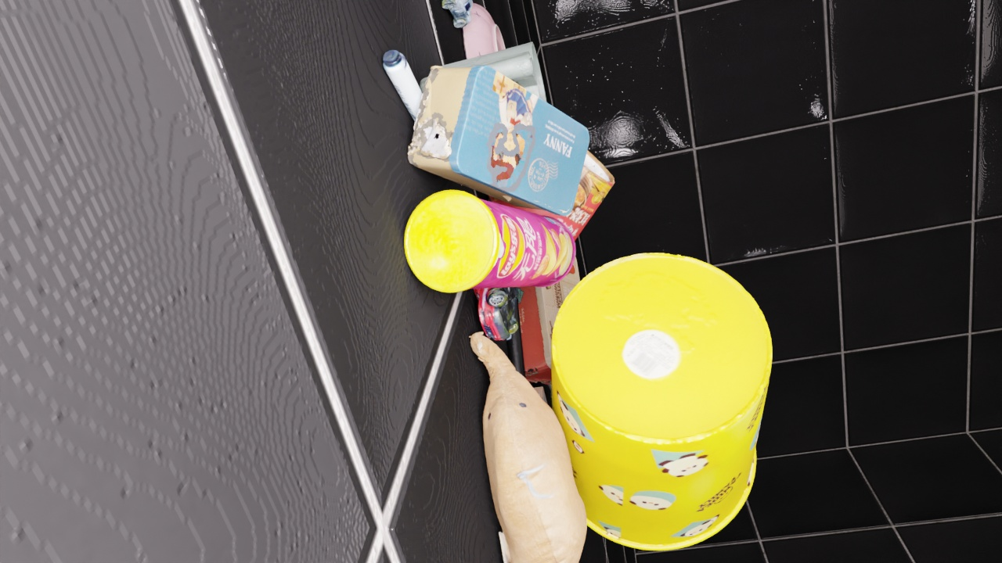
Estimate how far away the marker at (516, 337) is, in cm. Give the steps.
Opposite edges: (516, 288), (519, 372)
Actual span parallel to the image plane ≈ 9.9 cm
Span in the image = √((519 − 516)² + (372 − 288)²) = 84 px
Focal length ≈ 720 px
Distance from the camera = focal length × actual span ÷ span in the image = 720 × 9.9 ÷ 84 = 84.9 cm
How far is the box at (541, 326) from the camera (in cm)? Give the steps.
Opposite edges: (573, 260), (537, 382)
Actual span parallel to the image plane ≈ 16.1 cm
Span in the image = √((573 − 537)² + (382 − 260)²) = 127 px
Distance from the camera = focal length × actual span ÷ span in the image = 720 × 16.1 ÷ 127 = 91.3 cm
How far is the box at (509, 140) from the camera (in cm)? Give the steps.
Opposite edges: (420, 107), (582, 171)
Actual span parallel to the image plane ≈ 14.9 cm
Span in the image = √((582 − 420)² + (171 − 107)²) = 174 px
Distance from the camera = focal length × actual span ÷ span in the image = 720 × 14.9 ÷ 174 = 61.7 cm
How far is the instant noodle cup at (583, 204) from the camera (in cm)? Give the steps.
Opposite edges: (524, 210), (592, 153)
Actual span parallel to the image plane ≈ 11.0 cm
Span in the image = √((592 − 524)² + (210 − 153)²) = 89 px
Distance from the camera = focal length × actual span ÷ span in the image = 720 × 11.0 ÷ 89 = 89.0 cm
